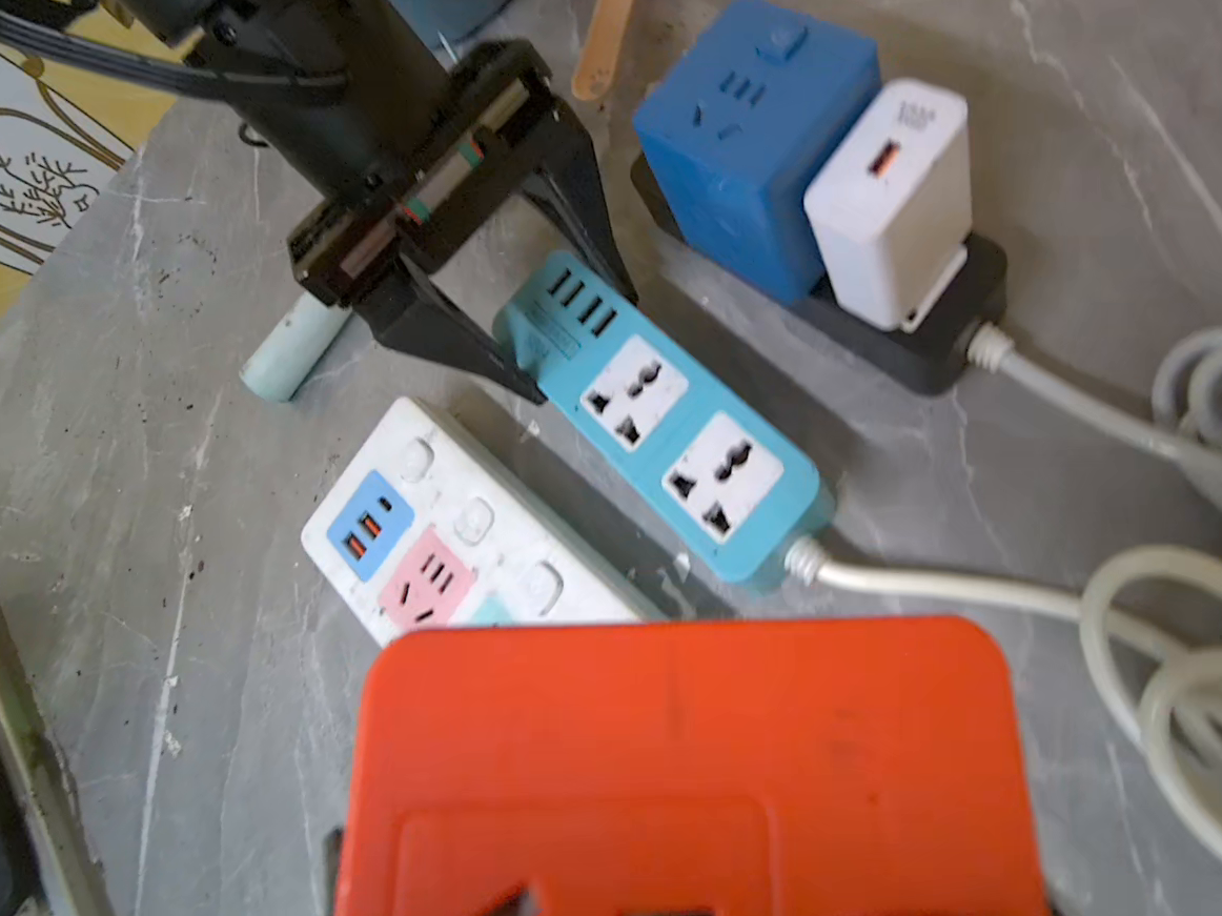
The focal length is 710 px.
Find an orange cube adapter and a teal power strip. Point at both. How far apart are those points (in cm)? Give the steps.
Orange cube adapter: pixel (679, 784), depth ≈ 6.1 cm
Teal power strip: pixel (679, 442), depth ≈ 25.8 cm
Gap across the image ≈ 2.5 cm
Depth gap = 25.8 - 6.1 = 19.7 cm
Distance = sqrt(gap across the image^2 + depth gap^2) = sqrt(2.5^2 + 19.7^2) = 19.9 cm
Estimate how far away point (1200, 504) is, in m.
0.228
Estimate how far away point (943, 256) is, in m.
0.238
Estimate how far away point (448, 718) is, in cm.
6.3
